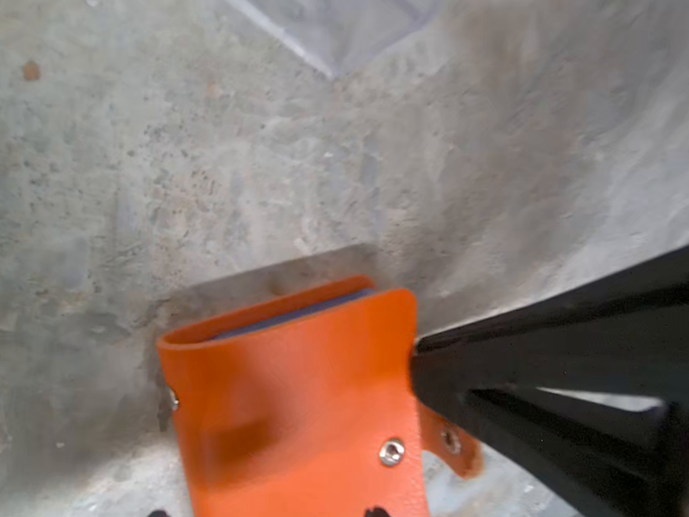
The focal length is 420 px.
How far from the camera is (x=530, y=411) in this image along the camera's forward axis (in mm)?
122

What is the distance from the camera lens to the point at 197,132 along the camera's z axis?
10.2 centimetres

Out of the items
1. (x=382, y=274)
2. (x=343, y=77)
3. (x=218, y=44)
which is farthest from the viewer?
(x=382, y=274)

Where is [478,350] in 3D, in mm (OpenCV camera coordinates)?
(33, 23, 115)

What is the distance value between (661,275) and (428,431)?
0.074 m

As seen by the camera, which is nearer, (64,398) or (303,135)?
(64,398)

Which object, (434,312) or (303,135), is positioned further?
(434,312)

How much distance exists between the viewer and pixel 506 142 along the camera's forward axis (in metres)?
0.162

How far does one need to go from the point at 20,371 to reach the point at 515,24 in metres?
0.174

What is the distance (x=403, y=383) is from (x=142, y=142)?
9.6 cm

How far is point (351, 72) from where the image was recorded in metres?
0.123

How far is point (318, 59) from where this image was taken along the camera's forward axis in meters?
0.117

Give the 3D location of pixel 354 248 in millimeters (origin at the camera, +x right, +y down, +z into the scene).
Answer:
(2, -2, 135)

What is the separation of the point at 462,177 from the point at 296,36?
0.072 meters

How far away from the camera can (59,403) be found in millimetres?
93

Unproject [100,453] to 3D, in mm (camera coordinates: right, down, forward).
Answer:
(-66, 49, 101)

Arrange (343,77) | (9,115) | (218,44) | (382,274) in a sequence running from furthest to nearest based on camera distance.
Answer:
(382,274) > (343,77) > (218,44) > (9,115)

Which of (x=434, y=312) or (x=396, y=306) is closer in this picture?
(x=396, y=306)

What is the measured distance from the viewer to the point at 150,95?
9.4cm

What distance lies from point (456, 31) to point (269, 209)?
7.8cm

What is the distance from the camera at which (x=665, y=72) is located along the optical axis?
20.3cm

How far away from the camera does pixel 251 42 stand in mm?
106

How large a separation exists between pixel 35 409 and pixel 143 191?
5.8cm
